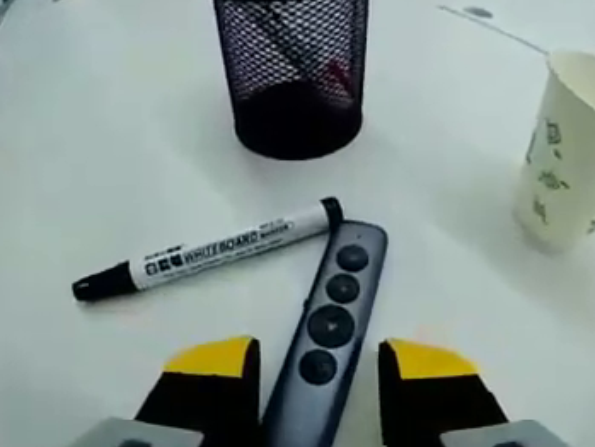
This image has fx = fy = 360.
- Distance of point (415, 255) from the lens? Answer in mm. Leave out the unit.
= 158
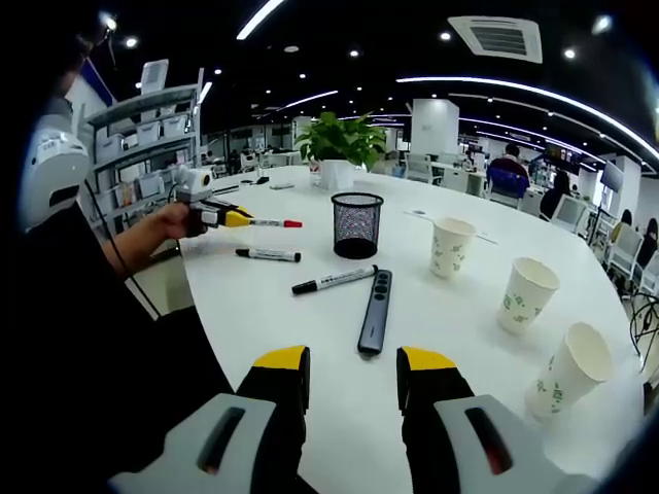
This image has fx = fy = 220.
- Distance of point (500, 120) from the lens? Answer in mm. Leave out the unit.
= 4230
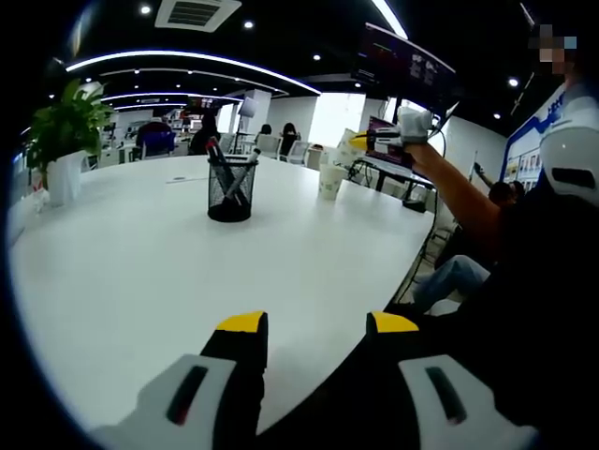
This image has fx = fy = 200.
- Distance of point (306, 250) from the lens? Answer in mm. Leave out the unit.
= 280
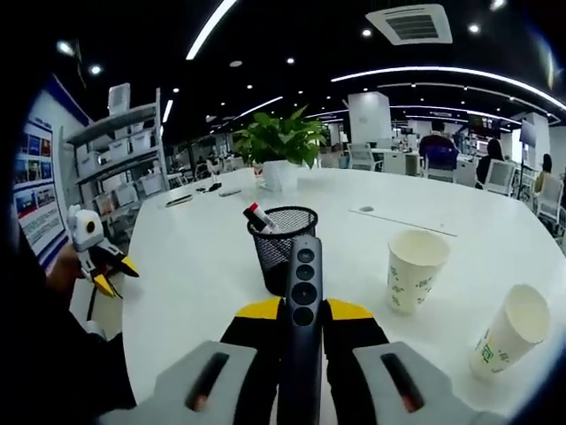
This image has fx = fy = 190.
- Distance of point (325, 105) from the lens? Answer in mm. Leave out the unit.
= 4924
